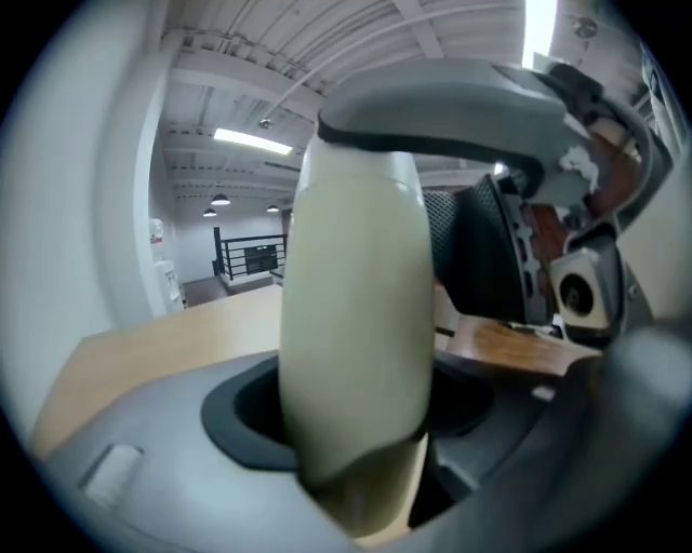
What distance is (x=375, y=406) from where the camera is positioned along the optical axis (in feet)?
0.18

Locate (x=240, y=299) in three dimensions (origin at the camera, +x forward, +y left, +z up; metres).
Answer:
(0.668, 0.491, -0.130)

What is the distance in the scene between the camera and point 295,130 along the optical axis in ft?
7.79

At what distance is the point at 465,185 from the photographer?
3.40 meters

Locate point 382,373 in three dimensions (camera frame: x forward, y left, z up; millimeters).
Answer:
(54, -13, -38)

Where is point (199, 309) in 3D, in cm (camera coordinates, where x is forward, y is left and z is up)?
(54.9, 63.4, -16.3)

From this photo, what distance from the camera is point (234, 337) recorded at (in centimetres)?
40.6

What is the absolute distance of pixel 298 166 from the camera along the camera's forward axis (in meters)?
3.81

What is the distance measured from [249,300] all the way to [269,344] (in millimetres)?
356

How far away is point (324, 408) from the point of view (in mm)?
55

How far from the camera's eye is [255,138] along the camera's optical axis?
1.67 meters

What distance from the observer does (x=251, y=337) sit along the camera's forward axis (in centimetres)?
41.5

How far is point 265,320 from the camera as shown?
1.689 ft
